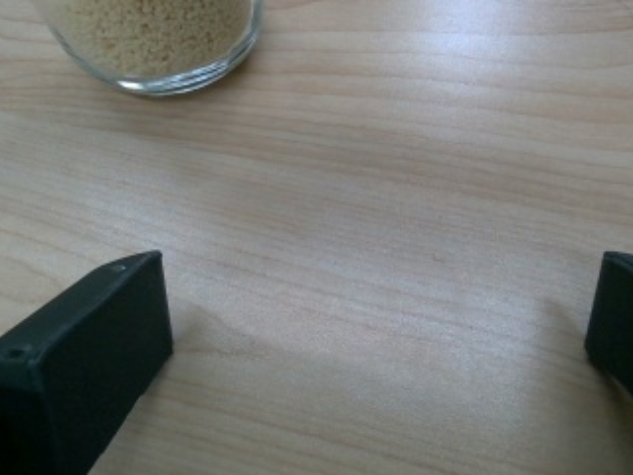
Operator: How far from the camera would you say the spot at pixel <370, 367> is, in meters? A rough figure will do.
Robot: 0.09m or so.
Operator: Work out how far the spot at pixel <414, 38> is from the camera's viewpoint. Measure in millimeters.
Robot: Somewhere near 140mm.
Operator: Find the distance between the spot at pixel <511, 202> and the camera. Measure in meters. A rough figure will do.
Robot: The depth is 0.11m.
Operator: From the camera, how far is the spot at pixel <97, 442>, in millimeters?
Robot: It's about 67mm away.
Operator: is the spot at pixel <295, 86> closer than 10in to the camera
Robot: Yes
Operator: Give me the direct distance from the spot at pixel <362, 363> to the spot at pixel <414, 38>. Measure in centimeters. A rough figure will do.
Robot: Close to 11cm.
